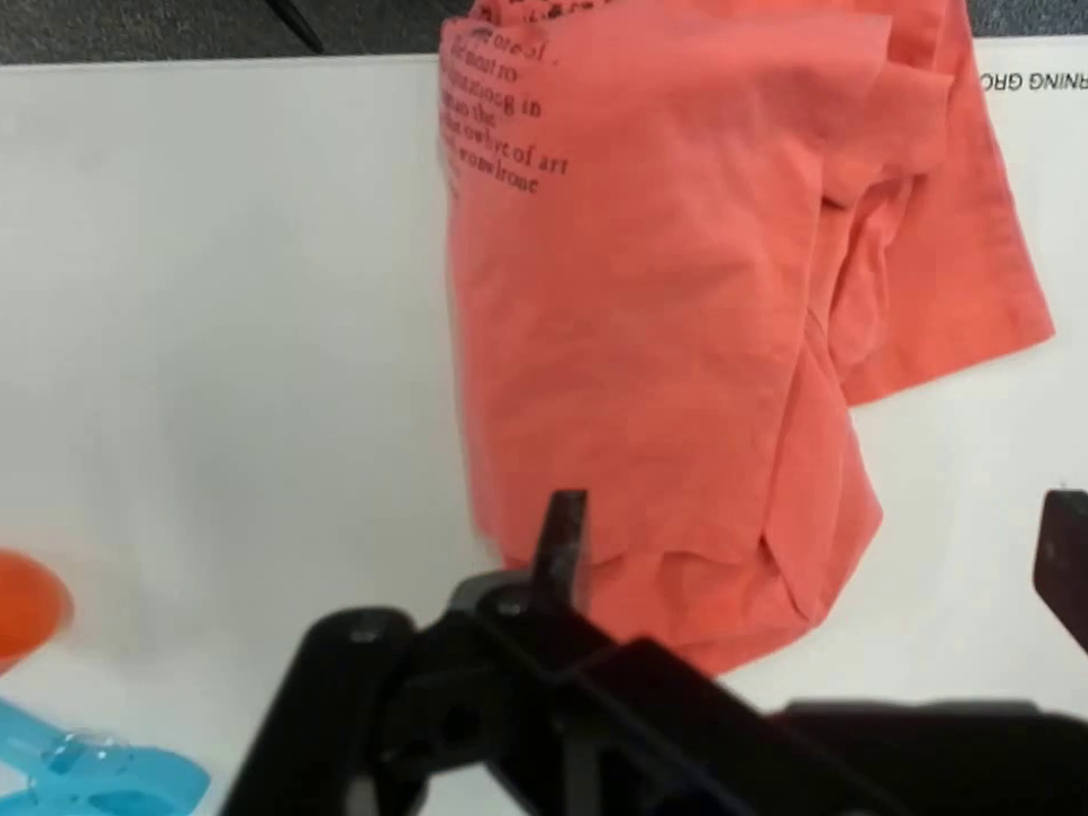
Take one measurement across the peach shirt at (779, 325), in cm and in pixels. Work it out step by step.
Physical span ≈ 26.0 cm
Opposite edges: (455, 347), (1047, 308)
Span in pixels = √((1047 - 455)² + (347 - 308)²) = 593 px
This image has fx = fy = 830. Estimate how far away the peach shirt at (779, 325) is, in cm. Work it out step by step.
Depth = focal length × physical span / span in pixels = 830 × 26.0 / 593 = 36.4 cm
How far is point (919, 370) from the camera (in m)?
0.372
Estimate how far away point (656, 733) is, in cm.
8.3
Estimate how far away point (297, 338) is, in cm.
37.5
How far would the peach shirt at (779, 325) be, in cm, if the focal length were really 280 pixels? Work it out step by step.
Depth = focal length × physical span / span in pixels = 280 × 26.0 / 593 = 12.3 cm
